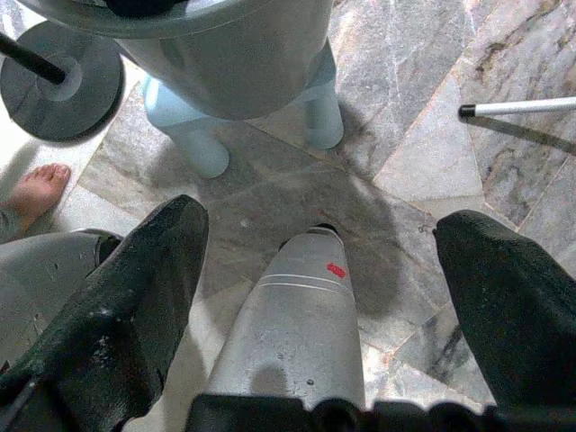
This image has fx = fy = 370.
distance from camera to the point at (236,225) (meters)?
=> From the viewpoint of this photo, the point at (236,225) is 0.782m away.
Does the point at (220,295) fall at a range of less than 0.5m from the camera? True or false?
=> False
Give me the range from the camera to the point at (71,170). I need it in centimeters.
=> The point at (71,170) appears at a camera distance of 81.3cm.
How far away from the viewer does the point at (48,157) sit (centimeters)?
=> Along the camera's viewing axis, the point at (48,157) is 82.0cm out.
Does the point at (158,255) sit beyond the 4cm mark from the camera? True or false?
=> True
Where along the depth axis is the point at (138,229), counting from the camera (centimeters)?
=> The camera is separated from the point at (138,229) by 7.7cm.
